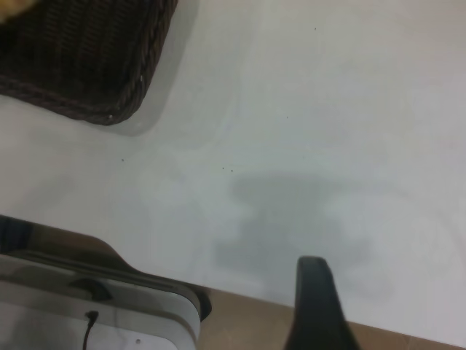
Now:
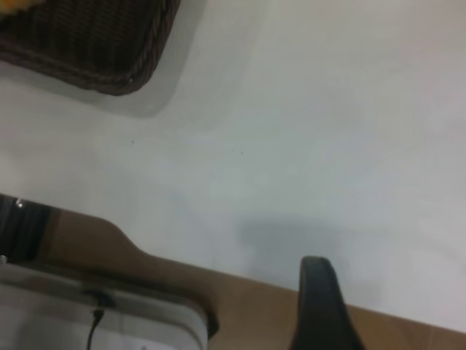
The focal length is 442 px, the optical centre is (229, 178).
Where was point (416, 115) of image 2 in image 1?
[405, 131]
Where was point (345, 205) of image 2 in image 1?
[334, 221]
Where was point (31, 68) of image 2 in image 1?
[18, 97]
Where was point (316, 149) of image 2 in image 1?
[306, 166]
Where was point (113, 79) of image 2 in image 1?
[101, 110]
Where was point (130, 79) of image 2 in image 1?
[118, 108]
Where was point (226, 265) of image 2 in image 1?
[217, 281]
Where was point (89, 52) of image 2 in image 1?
[77, 67]
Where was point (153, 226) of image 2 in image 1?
[145, 243]
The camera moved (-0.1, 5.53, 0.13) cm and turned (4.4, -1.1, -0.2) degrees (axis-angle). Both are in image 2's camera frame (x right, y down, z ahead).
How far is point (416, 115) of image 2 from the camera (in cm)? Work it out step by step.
Match in image 1: (405, 131)
Lens distortion: small
Without the rotation = (405, 131) rotated by (-4.4, 1.1, 0.2) degrees = (414, 166)
Shift in y = 166 - 115 = 51 px
Pixels from centre = 166 - 178 = -12 px
Depth = (focal length · move down - pixels from centre · move ahead) / shift = (442 · 5.53 - (-12) · 0.13) / 51 = (2444.26 - (-1.56)) / 51 = 2445.82 / 51 = 48.0 cm
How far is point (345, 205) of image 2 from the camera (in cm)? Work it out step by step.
Match in image 1: (334, 221)
Lens distortion: small
Without the rotation = (334, 221) rotated by (-4.4, 1.1, 0.2) degrees = (344, 256)
Shift in y = 256 - 205 = 51 px
Pixels from centre = 256 - 178 = 78 px
Depth = (focal length · move down - pixels from centre · move ahead) / shift = (442 · 5.53 - 78 · 0.13) / 51 = (2444.26 - 10.14) / 51 = 2434.12 / 51 = 47.7 cm
